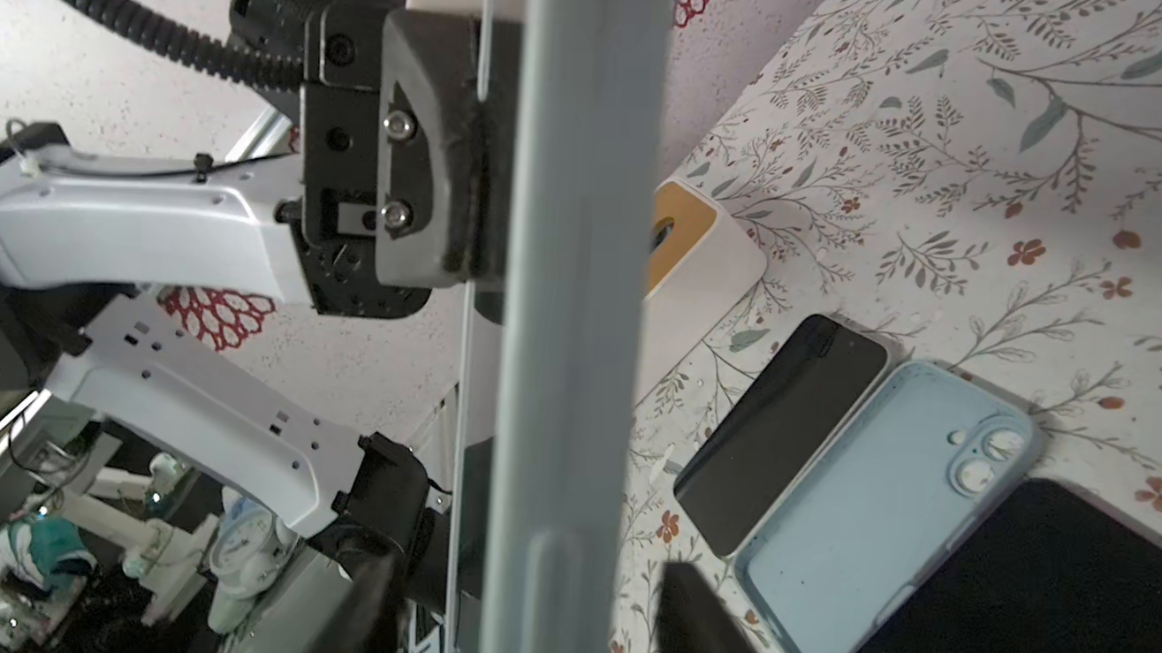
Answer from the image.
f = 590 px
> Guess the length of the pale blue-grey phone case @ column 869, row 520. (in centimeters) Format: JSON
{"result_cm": 15.2}
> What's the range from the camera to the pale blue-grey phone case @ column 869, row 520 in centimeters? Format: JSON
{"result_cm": 29.3}
